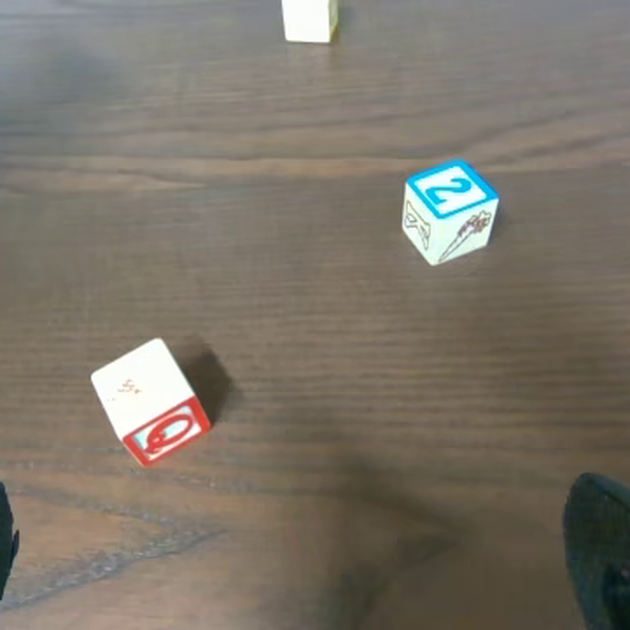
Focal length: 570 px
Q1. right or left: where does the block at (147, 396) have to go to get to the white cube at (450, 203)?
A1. right

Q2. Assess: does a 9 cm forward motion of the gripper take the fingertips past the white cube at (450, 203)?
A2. no

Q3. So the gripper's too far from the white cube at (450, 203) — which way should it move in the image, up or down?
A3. up

